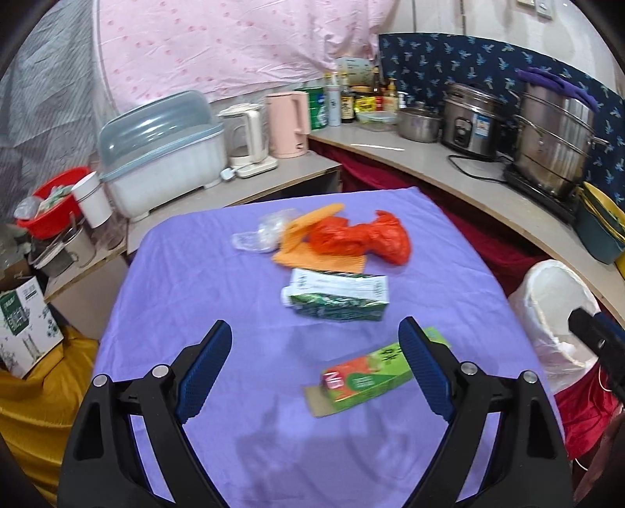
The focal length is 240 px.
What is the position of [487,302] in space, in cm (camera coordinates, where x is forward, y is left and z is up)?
(30.3, -27.5, -7.8)

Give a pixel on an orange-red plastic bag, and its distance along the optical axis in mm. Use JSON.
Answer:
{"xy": [363, 238], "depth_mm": 335}

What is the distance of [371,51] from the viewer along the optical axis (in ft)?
3.028

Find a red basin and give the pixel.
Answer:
(55, 203)

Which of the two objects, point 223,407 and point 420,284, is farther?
point 420,284

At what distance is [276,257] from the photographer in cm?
36.4

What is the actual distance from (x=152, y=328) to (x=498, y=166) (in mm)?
1072

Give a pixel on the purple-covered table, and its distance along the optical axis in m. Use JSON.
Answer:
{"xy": [195, 281], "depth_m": 0.355}

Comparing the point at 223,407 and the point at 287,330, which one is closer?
the point at 223,407

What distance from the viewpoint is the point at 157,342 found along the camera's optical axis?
270 millimetres

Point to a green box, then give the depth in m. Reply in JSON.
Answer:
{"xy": [367, 377], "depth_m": 0.214}

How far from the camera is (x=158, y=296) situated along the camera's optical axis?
13.01 inches

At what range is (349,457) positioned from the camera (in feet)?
0.572

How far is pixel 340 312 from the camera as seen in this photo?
0.941 feet

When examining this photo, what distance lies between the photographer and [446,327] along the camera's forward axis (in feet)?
0.926

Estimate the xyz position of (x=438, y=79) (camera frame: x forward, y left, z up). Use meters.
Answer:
(0.795, -0.587, 0.817)

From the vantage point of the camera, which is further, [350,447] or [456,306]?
[456,306]

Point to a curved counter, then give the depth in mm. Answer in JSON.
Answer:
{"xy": [449, 176], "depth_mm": 553}

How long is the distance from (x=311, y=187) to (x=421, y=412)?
68.2 centimetres

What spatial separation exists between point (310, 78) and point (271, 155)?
0.462 metres

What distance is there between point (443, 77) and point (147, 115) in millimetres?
1187

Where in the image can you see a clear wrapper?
(260, 237)

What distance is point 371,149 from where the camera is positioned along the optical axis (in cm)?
69.6
